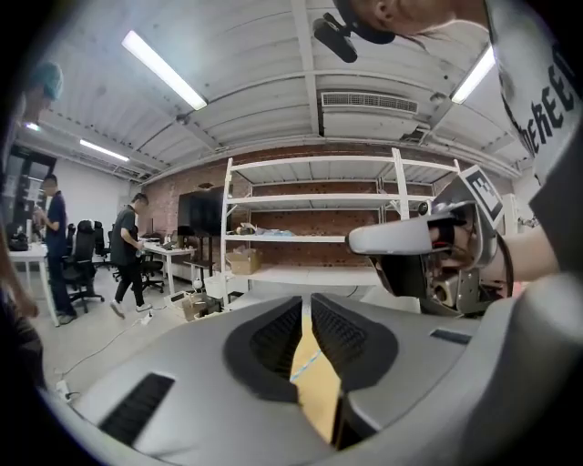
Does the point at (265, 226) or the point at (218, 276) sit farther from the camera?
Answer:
The point at (265, 226).
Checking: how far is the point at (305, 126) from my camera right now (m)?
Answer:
Approximately 1.86 m.
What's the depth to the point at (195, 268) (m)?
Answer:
Approximately 2.00 m.
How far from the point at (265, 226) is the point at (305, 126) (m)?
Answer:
Approximately 1.68 m.
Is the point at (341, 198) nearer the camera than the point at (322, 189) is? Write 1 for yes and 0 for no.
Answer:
1
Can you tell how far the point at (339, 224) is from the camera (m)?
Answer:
Approximately 1.79 m.
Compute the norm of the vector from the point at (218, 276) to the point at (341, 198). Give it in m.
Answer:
Approximately 1.67 m.
